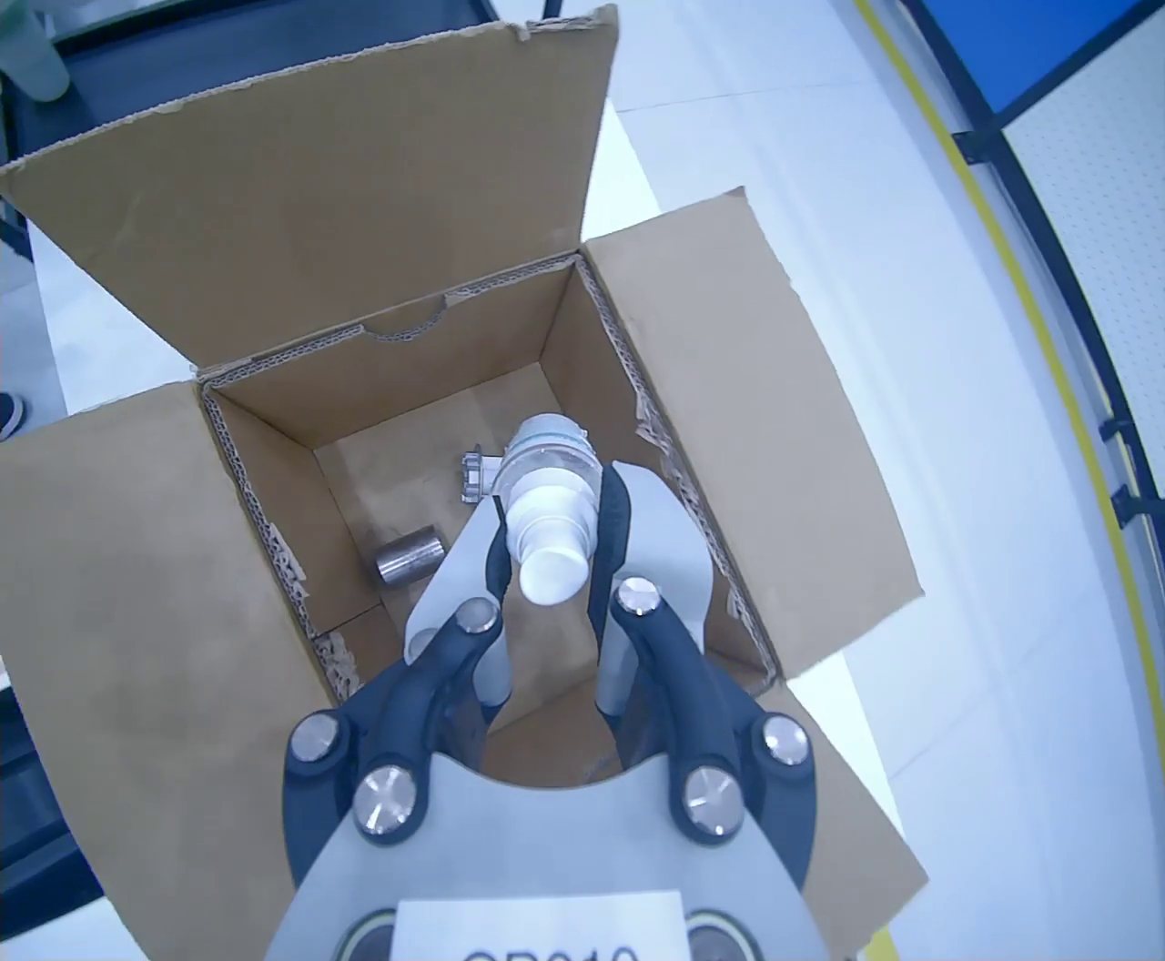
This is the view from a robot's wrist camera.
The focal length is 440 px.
Q: Is the white bottle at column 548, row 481 a place that the short metal cylinder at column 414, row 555 reaches by moving closer to the camera or farther from the camera?
A: closer
Q: Do you think the short metal cylinder is narrow enough for the gripper fingers if they open to 7 centimeters? Answer yes or no.
A: Yes
